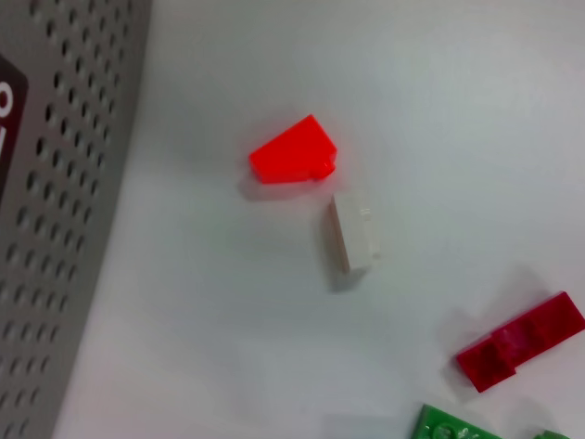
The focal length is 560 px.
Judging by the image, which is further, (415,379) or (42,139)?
(415,379)

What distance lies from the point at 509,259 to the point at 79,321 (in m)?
0.171

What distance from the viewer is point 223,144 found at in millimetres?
244

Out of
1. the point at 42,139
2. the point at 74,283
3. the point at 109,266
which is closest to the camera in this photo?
the point at 42,139

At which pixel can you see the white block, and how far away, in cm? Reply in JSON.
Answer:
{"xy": [354, 233], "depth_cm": 22.1}

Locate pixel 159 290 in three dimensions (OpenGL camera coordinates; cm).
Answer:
(-5.4, -2.9, -23.1)

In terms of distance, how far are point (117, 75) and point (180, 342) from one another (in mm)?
106

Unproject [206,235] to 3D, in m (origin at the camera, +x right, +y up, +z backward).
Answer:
(-0.036, -0.007, -0.235)

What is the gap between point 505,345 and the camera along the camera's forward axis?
8.63 inches

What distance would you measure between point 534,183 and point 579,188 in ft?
0.060

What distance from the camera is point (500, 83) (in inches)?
9.75

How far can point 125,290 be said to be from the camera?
231 mm

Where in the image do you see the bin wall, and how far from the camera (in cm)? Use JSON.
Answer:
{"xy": [51, 231], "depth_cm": 17.3}

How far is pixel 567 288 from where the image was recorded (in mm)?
229

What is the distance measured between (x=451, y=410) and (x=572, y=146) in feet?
0.396

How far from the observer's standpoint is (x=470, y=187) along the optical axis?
23.8cm

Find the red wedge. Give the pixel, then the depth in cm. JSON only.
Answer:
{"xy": [294, 151], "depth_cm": 22.8}

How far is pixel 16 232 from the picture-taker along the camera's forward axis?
15.2cm

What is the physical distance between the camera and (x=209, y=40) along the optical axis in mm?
254
